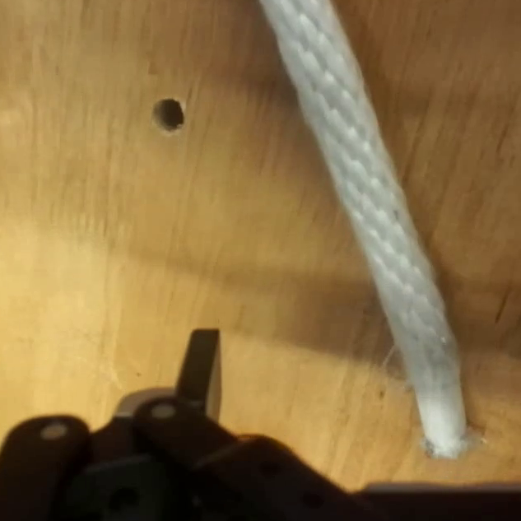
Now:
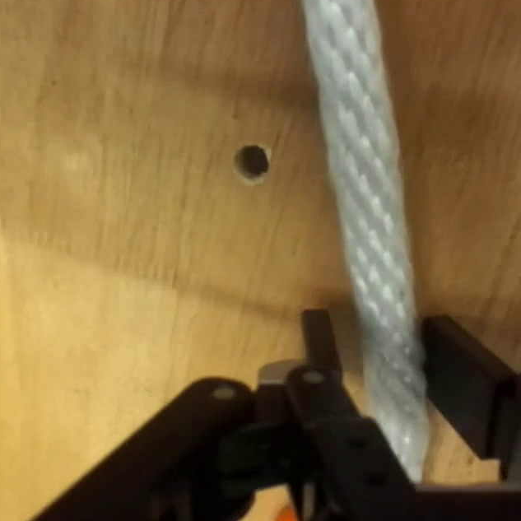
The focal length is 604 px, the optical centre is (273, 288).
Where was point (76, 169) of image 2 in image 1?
[10, 125]
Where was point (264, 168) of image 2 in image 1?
[180, 120]
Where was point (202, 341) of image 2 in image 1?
[132, 291]
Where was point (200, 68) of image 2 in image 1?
[117, 27]
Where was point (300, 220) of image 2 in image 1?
[215, 169]
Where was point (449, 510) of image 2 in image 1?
on the gripper
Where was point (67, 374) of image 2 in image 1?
[11, 324]
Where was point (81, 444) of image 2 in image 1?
[28, 393]
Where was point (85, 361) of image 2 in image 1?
[27, 311]
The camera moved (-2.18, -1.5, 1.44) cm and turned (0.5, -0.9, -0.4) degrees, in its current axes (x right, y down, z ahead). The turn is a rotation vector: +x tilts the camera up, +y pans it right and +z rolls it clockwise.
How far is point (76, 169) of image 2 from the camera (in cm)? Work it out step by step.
In image 1: (10, 125)
Lens distortion: small
Corrected for the turn = (10, 125) rotated by (-0.5, 0.9, 0.4) degrees = (23, 130)
Disparity in x = 23 - 76 = -53 px
Pixels from centre = 23 - 273 = -250 px
Depth = (focal length * move right - pixels from centre * move ahead) / disparity = (604 * (-2.18) - (-250) * 1.44) / (-53) = (-1316.72 - (-360)) / (-53) = -956.72 / (-53) = 18.1 cm
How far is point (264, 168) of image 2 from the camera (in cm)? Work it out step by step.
In image 1: (180, 120)
Lens distortion: small
Corrected for the turn = (180, 120) rotated by (-0.5, 0.9, 0.4) degrees = (191, 125)
Disparity in x = 191 - 264 = -73 px
Pixels from centre = 191 - 273 = -82 px
Depth = (focal length * move right - pixels from centre * move ahead) / disparity = (604 * (-2.18) - (-82) * 1.44) / (-73) = (-1316.72 - (-118.08)) / (-73) = -1198.64 / (-73) = 16.4 cm
